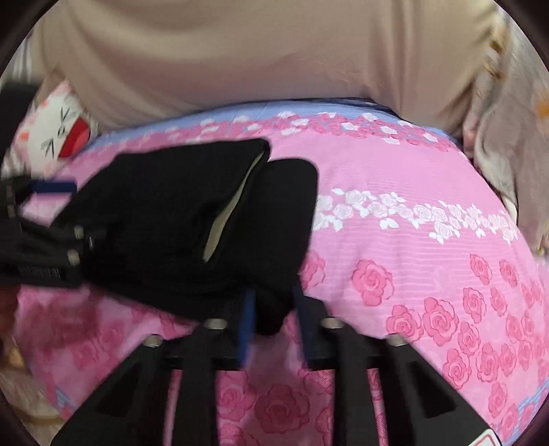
**Is the surface at (182,345) farther from the camera than the surface at (330,283), or is it the other way around?**
The surface at (330,283)

**the depth at the surface at (360,203)?**
8 in

**camera to the surface at (278,225) distance pls**
6 in

**Range to the surface at (255,291)?**
5 in

